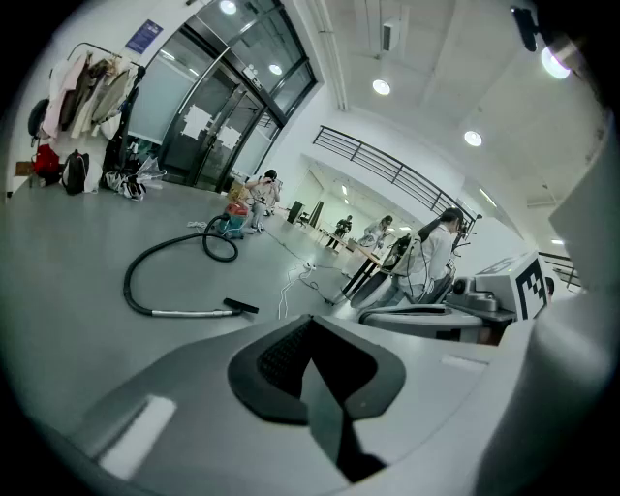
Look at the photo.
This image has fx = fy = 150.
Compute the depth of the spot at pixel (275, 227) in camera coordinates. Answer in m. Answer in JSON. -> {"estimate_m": 3.61}
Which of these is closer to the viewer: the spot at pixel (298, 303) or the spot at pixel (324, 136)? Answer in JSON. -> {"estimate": "spot at pixel (298, 303)"}
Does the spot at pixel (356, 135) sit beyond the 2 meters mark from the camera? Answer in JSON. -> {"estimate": true}
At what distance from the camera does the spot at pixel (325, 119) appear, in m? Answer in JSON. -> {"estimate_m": 4.54}
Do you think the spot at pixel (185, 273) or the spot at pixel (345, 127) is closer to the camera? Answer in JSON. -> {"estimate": "spot at pixel (185, 273)"}
